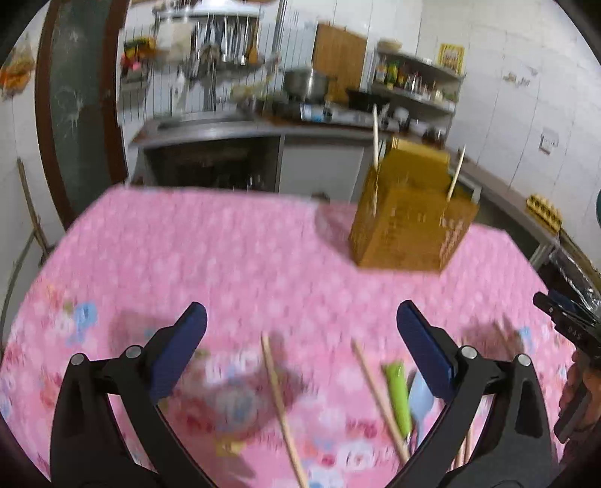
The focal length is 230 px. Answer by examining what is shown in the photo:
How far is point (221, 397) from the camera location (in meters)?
0.158

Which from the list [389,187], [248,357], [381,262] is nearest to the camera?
[248,357]

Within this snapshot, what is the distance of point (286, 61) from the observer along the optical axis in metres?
1.154

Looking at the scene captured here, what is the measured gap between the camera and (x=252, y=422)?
14.6 centimetres

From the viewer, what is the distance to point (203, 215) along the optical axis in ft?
1.159

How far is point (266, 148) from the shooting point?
1.017m

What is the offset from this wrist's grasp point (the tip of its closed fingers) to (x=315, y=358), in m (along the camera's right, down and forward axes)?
(0.015, 0.081, 0.073)

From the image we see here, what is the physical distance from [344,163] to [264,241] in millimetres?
1051

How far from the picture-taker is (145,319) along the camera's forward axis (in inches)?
7.77

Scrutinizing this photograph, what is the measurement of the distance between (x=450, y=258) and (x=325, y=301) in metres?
0.211

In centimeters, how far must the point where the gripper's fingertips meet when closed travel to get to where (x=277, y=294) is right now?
13.4

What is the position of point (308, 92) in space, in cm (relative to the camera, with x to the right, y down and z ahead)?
(4.1, -75.4, 102.0)

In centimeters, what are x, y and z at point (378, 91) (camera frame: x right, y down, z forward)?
(63.5, -120.7, 154.0)

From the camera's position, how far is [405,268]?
0.311 metres

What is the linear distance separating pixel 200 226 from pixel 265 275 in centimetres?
13.7

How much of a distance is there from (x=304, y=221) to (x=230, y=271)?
156mm

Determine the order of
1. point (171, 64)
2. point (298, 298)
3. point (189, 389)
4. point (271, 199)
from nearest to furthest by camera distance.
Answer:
point (189, 389) → point (298, 298) → point (271, 199) → point (171, 64)

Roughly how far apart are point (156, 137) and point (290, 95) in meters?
0.720

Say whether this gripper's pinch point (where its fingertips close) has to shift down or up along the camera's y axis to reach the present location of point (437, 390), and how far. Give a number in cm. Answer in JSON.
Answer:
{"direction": "down", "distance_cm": 2.2}

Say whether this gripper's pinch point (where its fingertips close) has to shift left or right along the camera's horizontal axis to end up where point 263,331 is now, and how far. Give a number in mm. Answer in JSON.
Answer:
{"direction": "left", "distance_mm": 36}

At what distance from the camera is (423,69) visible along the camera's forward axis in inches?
50.84

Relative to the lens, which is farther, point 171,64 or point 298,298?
point 171,64

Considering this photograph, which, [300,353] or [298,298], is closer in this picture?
[300,353]

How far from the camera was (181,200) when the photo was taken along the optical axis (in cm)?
37.9

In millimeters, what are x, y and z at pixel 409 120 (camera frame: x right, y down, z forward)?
(952, -1032, 1662)

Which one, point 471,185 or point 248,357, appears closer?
point 248,357

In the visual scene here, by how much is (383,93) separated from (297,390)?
2037 millimetres
